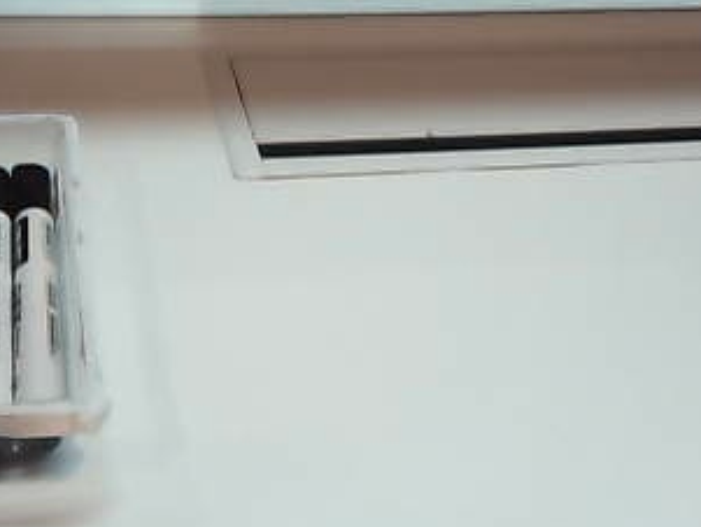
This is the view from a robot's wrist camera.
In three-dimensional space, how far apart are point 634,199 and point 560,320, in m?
0.102
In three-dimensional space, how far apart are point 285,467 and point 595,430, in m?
0.110
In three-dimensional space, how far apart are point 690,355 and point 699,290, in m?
0.043
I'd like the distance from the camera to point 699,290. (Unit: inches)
17.4
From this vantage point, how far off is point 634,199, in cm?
49.0
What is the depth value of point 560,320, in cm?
41.7
